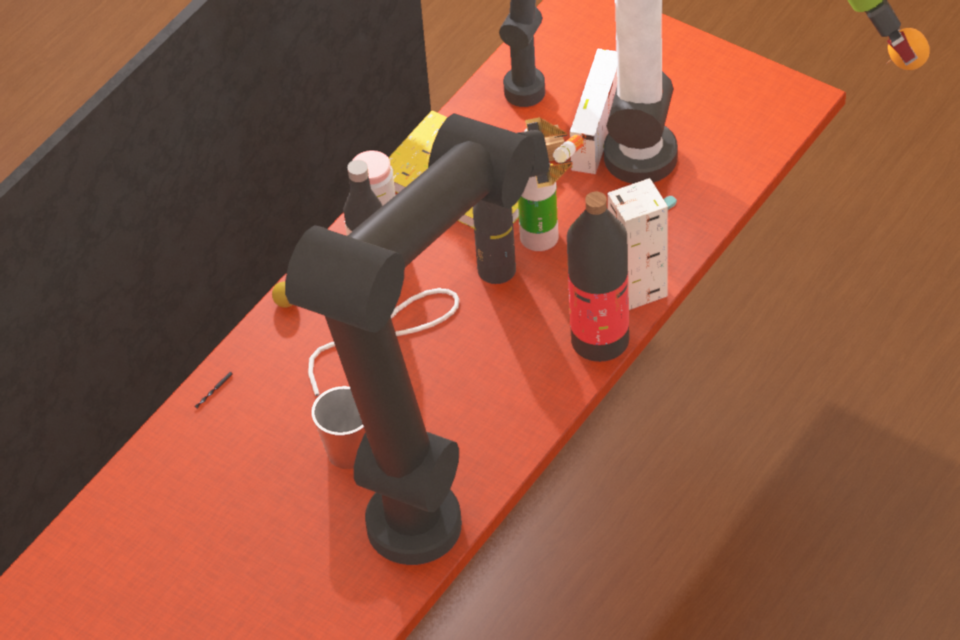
| depth at the point at [665, 143] (metres) | 4.37 |
| d(the battery located at [568, 148], the box located at [595, 112]) (metres) | 0.33 |
| distance the point at [484, 562] to the bottle located at [598, 282] (metres) | 0.89 |
| distance from camera to the point at [484, 562] (metres) | 4.74 |
| viewer distance to the point at [650, 29] (metres) | 4.14 |
| the battery located at [568, 148] z distance from camera (metres) | 4.03 |
